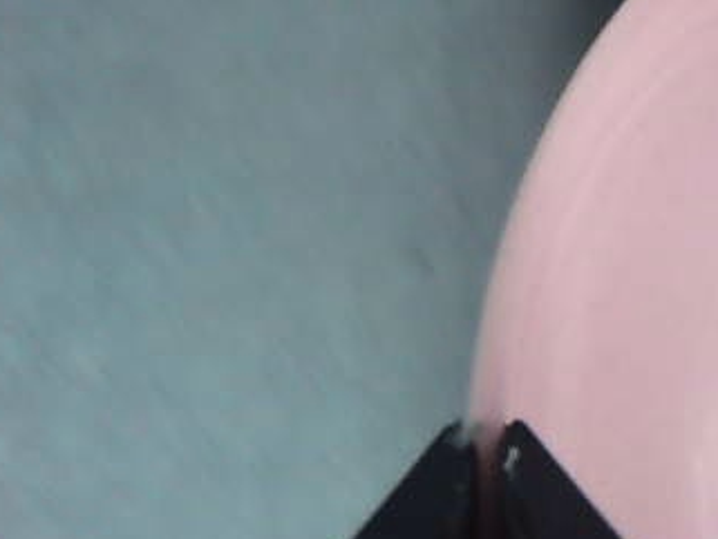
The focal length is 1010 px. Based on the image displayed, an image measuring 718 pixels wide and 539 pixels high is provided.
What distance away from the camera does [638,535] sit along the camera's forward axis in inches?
5.84

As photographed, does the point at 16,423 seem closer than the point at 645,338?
No

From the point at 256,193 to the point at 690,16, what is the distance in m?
0.276

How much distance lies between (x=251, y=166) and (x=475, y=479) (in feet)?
1.022

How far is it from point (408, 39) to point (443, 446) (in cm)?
29.8

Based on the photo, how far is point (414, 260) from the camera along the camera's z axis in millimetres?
391

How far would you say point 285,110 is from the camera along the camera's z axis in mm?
407

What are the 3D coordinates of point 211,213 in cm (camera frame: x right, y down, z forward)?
(-5.8, -2.3, 41.6)

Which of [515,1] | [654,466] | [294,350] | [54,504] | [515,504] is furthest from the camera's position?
[54,504]

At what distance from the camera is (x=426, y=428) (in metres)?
0.389

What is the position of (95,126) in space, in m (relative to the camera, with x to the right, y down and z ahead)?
(-0.107, -0.059, 0.432)

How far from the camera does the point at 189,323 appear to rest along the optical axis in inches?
16.48

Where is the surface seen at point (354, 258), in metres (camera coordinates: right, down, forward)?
(-0.002, -0.004, 0.398)

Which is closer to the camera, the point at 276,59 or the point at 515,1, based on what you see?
the point at 515,1

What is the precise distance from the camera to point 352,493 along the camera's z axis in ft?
1.303

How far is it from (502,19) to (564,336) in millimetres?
259

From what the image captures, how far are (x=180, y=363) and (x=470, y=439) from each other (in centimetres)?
31.4

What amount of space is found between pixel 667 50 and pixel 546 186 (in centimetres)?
3.2

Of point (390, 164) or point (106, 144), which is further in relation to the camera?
point (106, 144)

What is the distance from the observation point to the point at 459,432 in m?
0.118

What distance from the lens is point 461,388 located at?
1.264 ft

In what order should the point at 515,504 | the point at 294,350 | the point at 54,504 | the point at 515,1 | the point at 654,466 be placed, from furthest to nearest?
the point at 54,504 → the point at 294,350 → the point at 515,1 → the point at 654,466 → the point at 515,504

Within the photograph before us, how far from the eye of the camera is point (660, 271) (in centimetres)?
15.4
